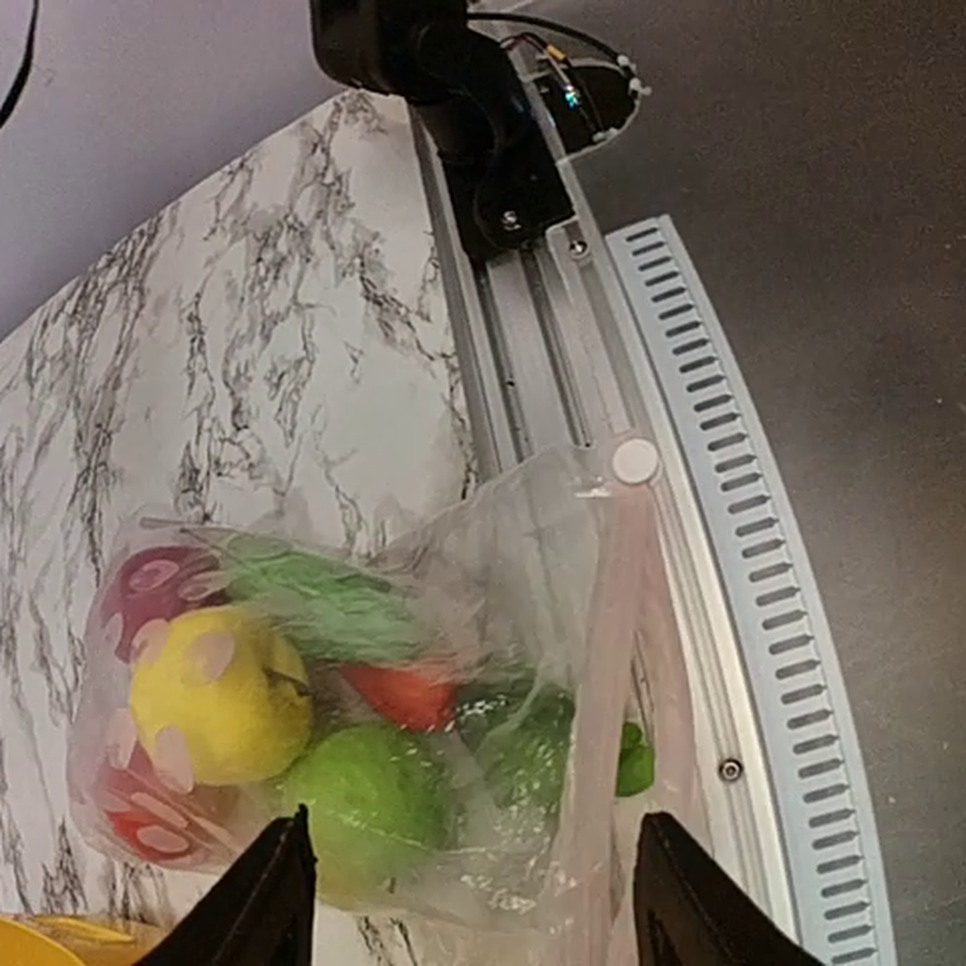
10 cm forward along the gripper axis — would that still leave it short of the bag @ 504,532? Yes or no?
Answer:
Yes.
If the gripper moves 6 cm in the direction it points, is it still short of the pear @ 383,795, or not? Yes or no?
Answer:
Yes.
How far left or right, up or down, and forward or back must the fingertips move to reach the rail @ 504,343?
Answer:
Right 1.9 cm, up 1.2 cm, forward 30.3 cm.
State the lateral offset of the bag @ 504,532 with respect to the gripper tips.
Answer:
Right 1.7 cm.
